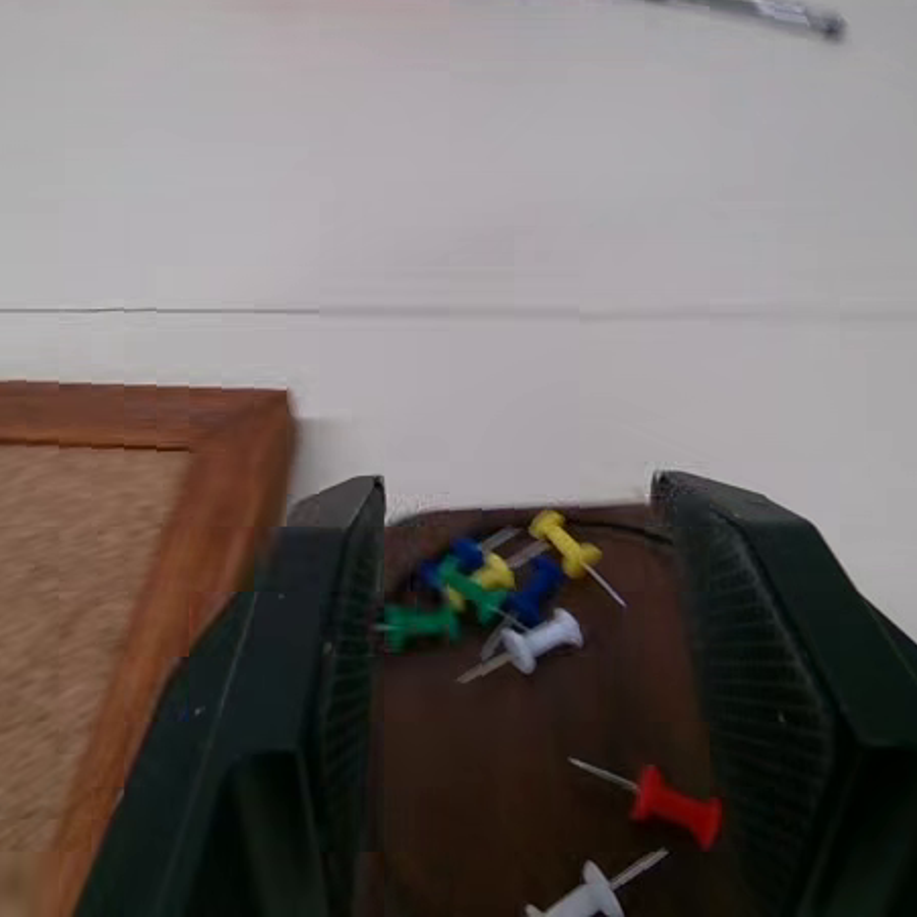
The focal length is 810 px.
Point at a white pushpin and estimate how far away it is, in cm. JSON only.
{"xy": [523, 647], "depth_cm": 14.7}
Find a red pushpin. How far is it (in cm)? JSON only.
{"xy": [659, 800], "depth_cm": 12.8}
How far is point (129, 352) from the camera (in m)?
0.215
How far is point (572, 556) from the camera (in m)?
0.160
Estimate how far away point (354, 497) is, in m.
0.093
